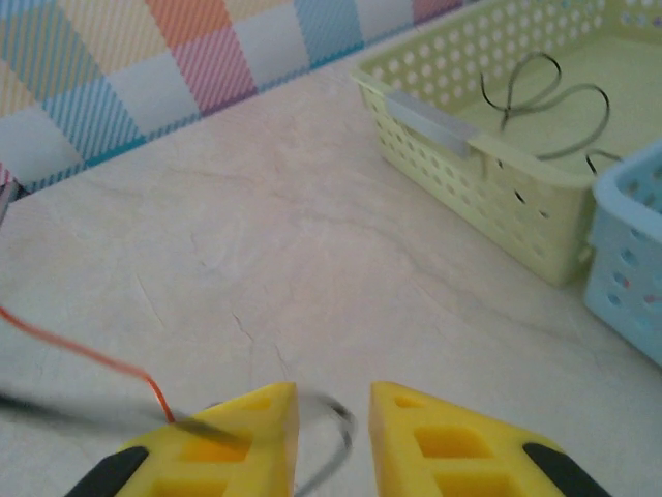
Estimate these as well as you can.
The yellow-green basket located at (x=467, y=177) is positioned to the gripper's right.
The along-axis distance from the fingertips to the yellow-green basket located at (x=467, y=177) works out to 17.1 centimeters.
